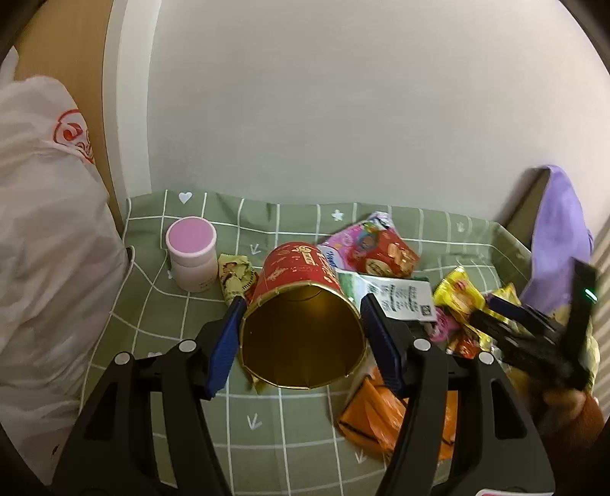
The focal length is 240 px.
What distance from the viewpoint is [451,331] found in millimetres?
257

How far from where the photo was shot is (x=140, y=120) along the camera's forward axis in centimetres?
16.7

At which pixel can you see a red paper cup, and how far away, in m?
(301, 328), 0.151 m

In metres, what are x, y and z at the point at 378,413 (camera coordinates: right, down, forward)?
(0.063, 0.141, 0.152)

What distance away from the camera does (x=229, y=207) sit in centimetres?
26.4

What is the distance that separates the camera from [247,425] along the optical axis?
154mm

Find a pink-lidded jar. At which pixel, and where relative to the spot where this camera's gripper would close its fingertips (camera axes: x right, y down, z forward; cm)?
(191, 260), offset (-9.9, -2.2, 6.2)

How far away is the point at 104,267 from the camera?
0.406 feet

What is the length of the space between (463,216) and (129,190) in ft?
1.44

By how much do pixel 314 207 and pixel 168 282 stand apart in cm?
19.0

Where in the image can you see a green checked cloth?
(172,343)

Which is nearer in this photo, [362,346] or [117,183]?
[362,346]

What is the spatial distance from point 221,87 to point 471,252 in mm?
411

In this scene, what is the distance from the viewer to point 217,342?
7.9 cm

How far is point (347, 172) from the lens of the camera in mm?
259

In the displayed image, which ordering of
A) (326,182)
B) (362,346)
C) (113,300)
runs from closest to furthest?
(362,346) → (113,300) → (326,182)

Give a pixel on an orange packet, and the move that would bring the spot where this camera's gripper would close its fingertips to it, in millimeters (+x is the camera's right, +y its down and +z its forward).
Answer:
[381, 412], offset (66, 104, 19)

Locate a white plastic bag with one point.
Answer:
(46, 248)

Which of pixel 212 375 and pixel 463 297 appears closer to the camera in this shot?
pixel 212 375

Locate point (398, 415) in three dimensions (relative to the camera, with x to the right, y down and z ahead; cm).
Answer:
(8.2, 14.4, 14.8)

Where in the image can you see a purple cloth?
(557,237)

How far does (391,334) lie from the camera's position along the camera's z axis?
0.272ft

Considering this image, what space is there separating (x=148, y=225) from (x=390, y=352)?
9.96 inches
